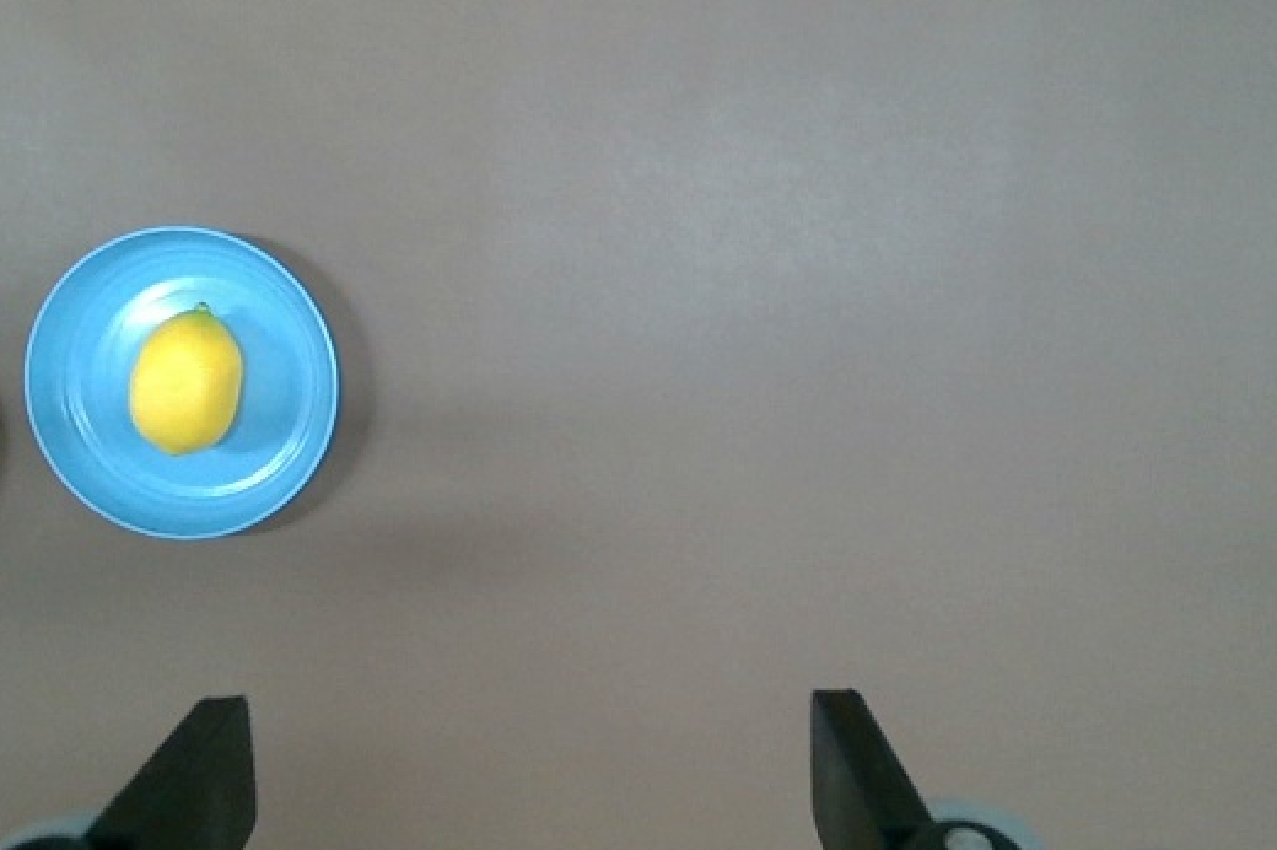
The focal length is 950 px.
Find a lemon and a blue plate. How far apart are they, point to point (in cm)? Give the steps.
Lemon: at (185, 384), depth ~ 56.2 cm
Blue plate: at (286, 384), depth ~ 61.8 cm
Difference across the image ~ 4.2 cm
Depth difference = 61.8 - 56.2 = 5.6 cm
Distance = sqrt(difference across the image**2 + depth difference**2) = sqrt(4.2**2 + 5.6**2) = 7.0 cm
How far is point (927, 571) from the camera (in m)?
0.631
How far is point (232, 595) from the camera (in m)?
0.638
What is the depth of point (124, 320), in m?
0.617
